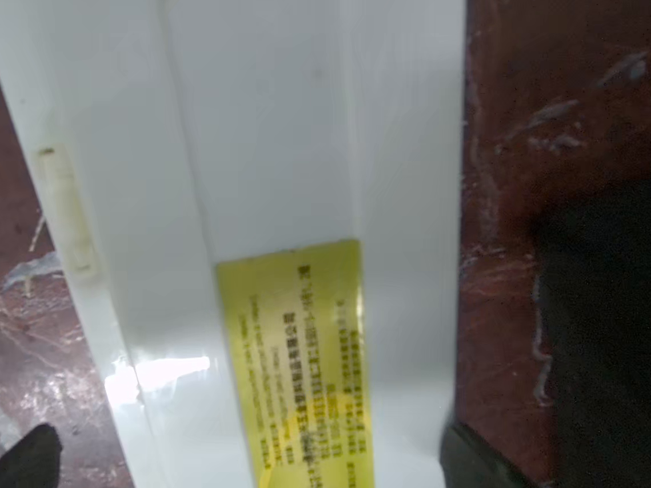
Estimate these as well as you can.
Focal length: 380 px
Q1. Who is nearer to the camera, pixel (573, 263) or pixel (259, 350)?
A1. pixel (259, 350)

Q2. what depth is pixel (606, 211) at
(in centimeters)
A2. approximately 12.2 cm

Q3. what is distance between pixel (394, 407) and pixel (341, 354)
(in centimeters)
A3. approximately 2.1 cm

